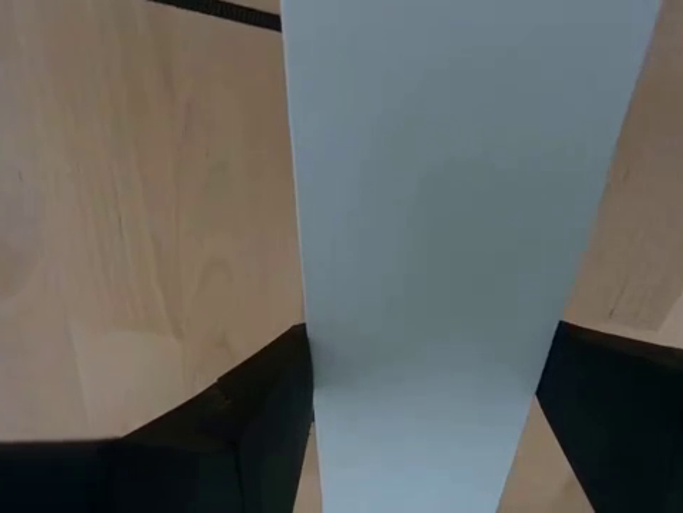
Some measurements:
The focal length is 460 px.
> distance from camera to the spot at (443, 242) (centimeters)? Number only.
7.6
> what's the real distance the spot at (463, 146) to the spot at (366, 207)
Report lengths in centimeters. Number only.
1.8
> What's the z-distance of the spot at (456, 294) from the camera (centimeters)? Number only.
8.1
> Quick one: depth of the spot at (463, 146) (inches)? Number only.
2.6
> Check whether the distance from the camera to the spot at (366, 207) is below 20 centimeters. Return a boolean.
true
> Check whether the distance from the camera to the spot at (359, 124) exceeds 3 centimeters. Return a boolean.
true
